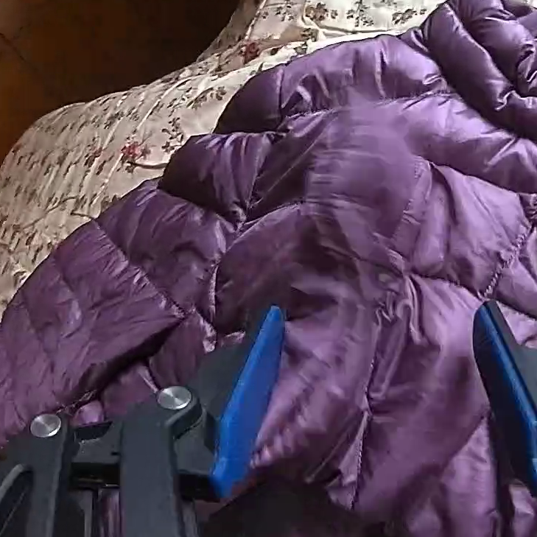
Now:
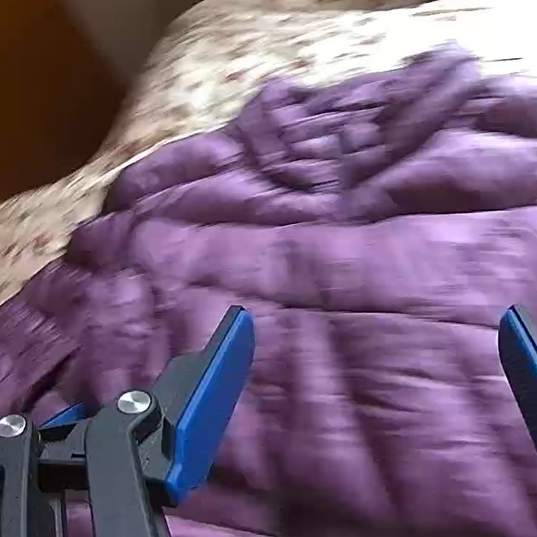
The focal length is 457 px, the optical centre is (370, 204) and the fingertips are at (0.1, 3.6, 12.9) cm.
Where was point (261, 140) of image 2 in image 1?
[467, 59]
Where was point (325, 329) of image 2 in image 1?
out of view
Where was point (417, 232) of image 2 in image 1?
out of view
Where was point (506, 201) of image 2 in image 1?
out of view
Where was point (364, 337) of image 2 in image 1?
out of view
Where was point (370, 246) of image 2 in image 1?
out of view
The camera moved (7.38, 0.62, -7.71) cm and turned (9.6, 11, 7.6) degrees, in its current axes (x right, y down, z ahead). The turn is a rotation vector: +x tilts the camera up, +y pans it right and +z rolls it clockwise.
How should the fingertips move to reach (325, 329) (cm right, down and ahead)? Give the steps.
Match in image 1: out of view, so can't triangulate
Depth by eye ≈ 18.6 cm
Right of the camera = (x − centre x) × depth / focal length = (325 − 370) × 18.6 / 457 = -1.8 cm
Down from the camera = (y − centre y) × depth / focal length = (329 − 204) × 18.6 / 457 = 5.1 cm
Offset = (right, down, depth) − fingertips = (-1.8, 5.1, 18.6) − (0.1, 3.6, 12.9) = (-1.9, 1.5, 5.7) cm
Between the fingers? no
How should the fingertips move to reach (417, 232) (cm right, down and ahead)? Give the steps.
Match in image 1: out of view, so can't triangulate
Depth by eye ≈ 20.9 cm
Right of the camera = (x − centre x) × depth / focal length = (417 − 370) × 20.9 / 457 = 2.1 cm
Down from the camera = (y − centre y) × depth / focal length = (232 − 204) × 20.9 / 457 = 1.3 cm
Offset = (right, down, depth) − fingertips = (2.1, 1.3, 20.9) − (0.1, 3.6, 12.9) = (2.0, -2.3, 8.0) cm
Between the fingers? no
